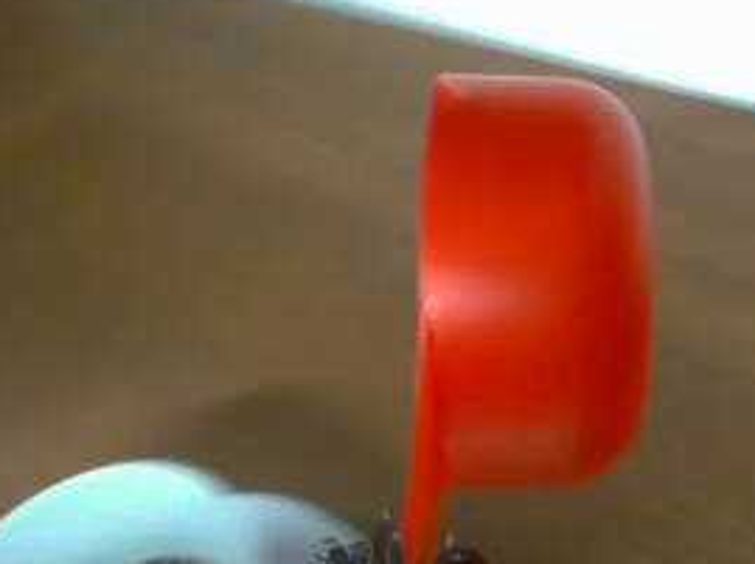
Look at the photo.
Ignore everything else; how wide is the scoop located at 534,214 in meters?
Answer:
0.028 metres
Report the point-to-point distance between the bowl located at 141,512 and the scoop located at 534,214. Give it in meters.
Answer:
0.250 metres
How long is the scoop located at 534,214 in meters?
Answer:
0.051 metres
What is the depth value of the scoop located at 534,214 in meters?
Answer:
0.104 metres
